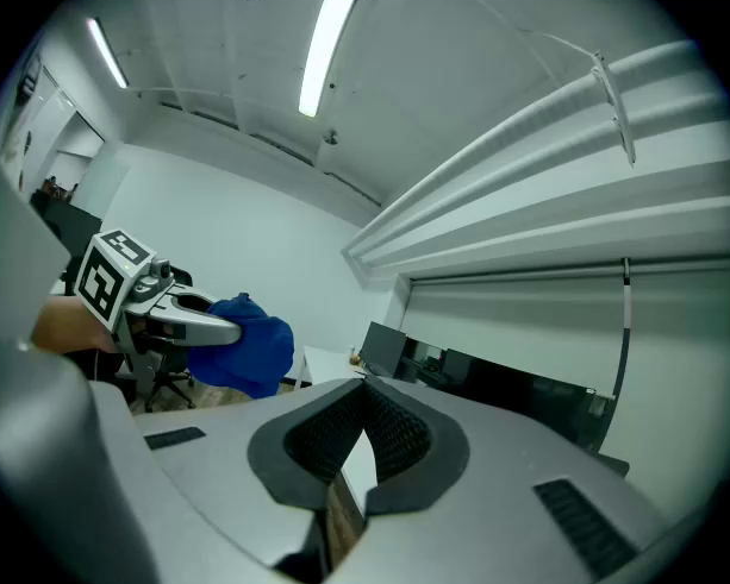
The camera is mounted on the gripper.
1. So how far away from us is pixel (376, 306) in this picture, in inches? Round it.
Approx. 84 inches
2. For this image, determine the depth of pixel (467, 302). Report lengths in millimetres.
Approx. 1279 millimetres
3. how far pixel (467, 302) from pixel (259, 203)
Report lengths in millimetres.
Approx. 2650 millimetres
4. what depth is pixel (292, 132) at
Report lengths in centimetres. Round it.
Approx. 200 centimetres
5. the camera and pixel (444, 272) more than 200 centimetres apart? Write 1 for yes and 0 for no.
0
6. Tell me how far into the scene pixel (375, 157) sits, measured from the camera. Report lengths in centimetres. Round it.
Approx. 209 centimetres
